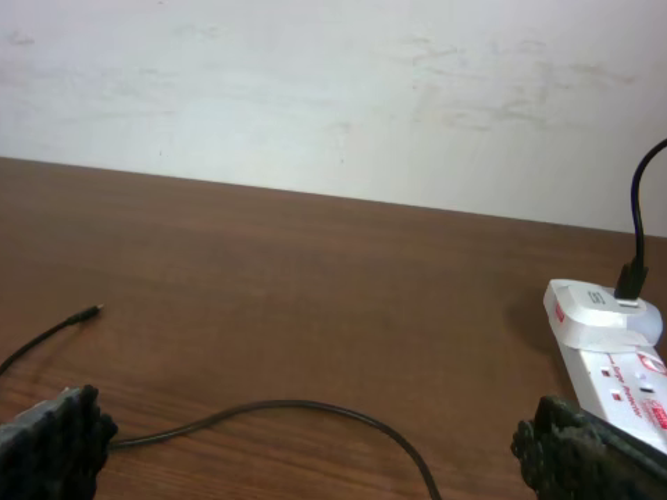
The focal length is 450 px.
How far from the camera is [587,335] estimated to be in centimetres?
33.5

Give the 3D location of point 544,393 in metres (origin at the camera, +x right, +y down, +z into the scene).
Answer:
(0.154, 0.106, 0.335)

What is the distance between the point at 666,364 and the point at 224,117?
552mm

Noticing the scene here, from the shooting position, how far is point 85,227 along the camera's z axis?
513 mm

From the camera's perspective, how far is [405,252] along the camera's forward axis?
507 millimetres

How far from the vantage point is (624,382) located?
312 millimetres

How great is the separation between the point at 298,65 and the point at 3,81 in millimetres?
442

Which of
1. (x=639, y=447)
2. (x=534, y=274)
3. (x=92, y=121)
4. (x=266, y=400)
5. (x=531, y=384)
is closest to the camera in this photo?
(x=639, y=447)

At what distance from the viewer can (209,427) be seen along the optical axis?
0.289 metres

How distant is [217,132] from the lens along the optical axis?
61.8 cm

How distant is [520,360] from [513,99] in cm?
32.5

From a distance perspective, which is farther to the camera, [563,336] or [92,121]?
[92,121]

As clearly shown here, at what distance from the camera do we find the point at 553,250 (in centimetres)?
53.3

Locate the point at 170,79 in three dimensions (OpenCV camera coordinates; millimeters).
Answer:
(-219, -228, 593)

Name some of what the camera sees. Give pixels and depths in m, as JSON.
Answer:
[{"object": "socket", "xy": [623, 375], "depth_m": 0.317}]

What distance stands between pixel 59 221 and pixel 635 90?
0.680 meters

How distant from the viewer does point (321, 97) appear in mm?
572

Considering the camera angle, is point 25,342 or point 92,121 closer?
point 25,342
